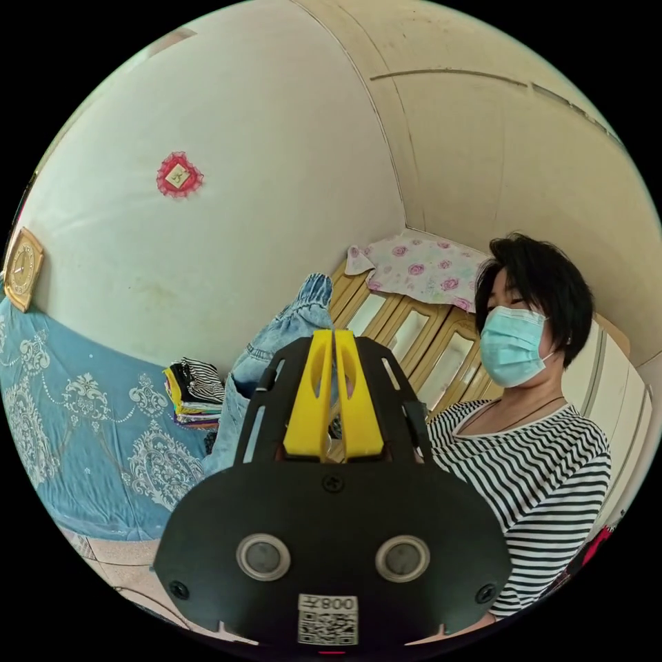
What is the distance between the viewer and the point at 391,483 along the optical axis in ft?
0.151

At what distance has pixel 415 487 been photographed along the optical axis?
4.4cm

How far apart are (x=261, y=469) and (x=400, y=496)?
4.3 centimetres

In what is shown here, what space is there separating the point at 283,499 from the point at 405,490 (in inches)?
1.41

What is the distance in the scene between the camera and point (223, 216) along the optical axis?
1.055 meters

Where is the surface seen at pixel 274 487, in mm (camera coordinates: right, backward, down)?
(-18, -45, 45)

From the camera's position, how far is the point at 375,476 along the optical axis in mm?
48

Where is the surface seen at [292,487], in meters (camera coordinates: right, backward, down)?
(-0.012, -0.045, 0.045)

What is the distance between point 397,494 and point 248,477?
46 millimetres

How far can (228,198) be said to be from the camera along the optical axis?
1.005 meters

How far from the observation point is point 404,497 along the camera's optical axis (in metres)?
0.042

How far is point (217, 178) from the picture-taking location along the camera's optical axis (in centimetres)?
87.8

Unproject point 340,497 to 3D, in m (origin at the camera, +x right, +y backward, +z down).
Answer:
(0.002, -0.043, 0.047)

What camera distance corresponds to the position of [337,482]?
1.91 inches

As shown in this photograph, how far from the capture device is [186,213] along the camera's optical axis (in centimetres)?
87.8
